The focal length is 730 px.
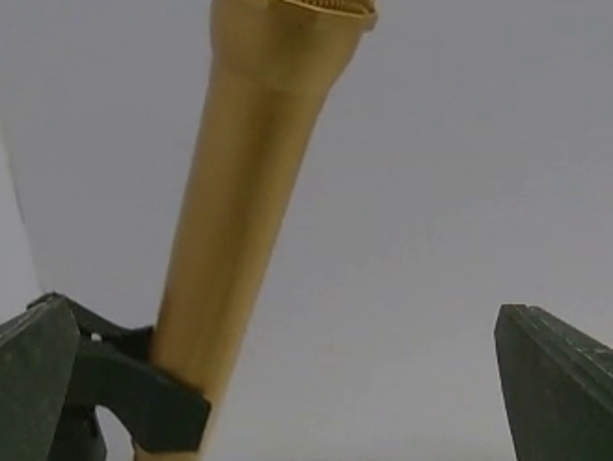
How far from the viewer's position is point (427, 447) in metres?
0.606

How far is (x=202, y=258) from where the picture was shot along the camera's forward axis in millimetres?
238

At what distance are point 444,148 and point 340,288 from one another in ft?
0.426

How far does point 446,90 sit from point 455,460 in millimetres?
320

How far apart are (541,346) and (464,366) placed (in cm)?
46.3

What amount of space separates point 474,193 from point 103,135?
253mm

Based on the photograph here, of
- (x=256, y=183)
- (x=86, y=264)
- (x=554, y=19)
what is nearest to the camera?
(x=256, y=183)

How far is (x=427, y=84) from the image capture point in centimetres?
46.5

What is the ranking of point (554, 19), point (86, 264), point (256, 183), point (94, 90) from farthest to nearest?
point (86, 264) → point (94, 90) → point (554, 19) → point (256, 183)

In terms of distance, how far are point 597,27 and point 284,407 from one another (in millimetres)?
365

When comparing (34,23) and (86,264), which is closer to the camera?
(34,23)

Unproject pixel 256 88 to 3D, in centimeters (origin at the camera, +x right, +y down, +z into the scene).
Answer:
(-1.4, -4.0, 20.6)

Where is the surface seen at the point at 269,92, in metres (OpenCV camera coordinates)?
(-0.010, -0.039, 0.206)

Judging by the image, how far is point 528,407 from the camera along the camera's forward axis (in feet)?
0.421

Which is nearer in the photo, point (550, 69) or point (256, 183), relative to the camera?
point (256, 183)

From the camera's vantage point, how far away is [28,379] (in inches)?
4.95

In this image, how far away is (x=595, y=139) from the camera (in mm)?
477

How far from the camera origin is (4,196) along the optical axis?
0.489 meters

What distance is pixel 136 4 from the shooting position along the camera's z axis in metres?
0.447

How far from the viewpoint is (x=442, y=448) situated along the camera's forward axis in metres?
0.607

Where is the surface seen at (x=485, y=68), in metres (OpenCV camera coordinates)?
(0.113, -0.102, 0.458)

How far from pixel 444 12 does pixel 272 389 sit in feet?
1.034
